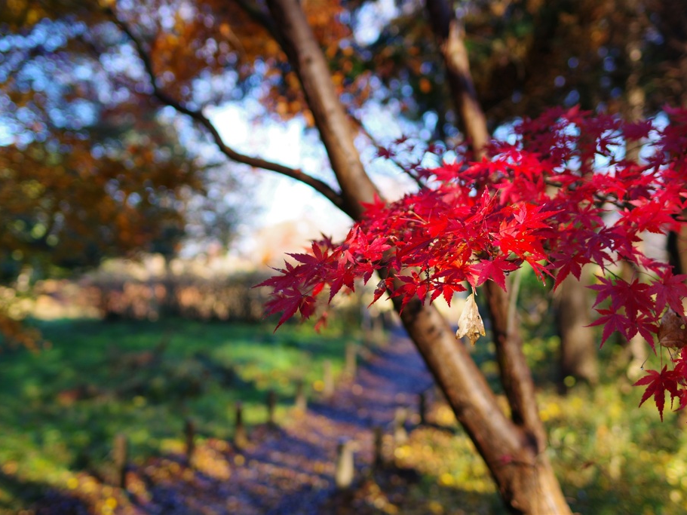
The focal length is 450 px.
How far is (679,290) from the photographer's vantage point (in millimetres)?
1308

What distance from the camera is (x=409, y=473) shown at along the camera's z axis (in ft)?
17.1

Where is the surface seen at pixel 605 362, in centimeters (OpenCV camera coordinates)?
(421, 168, 712)

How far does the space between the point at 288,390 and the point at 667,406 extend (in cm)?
621

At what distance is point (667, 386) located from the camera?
4.53 feet

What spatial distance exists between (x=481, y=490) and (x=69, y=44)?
7.51 meters

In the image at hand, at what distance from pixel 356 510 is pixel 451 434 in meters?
1.92

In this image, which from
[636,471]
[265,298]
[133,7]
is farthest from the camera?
[265,298]

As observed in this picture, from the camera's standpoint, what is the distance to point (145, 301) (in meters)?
14.7

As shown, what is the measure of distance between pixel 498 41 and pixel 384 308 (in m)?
9.34

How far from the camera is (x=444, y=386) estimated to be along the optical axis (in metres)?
2.40

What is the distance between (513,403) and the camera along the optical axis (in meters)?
2.74

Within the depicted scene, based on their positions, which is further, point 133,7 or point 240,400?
point 240,400

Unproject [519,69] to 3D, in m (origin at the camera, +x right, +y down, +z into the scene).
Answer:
(2.67, -2.84, 6.73)

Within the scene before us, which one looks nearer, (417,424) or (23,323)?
(417,424)

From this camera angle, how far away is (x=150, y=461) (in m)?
5.96

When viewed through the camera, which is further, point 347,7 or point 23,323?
point 23,323

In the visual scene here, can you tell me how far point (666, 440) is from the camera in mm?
4557

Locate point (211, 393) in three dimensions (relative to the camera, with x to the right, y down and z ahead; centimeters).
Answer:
(-242, 251, 828)

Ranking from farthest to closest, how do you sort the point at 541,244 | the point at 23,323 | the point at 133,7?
the point at 23,323
the point at 133,7
the point at 541,244

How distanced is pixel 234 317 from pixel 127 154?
8836mm

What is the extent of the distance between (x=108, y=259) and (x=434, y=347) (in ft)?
44.2

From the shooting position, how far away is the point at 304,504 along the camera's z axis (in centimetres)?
508
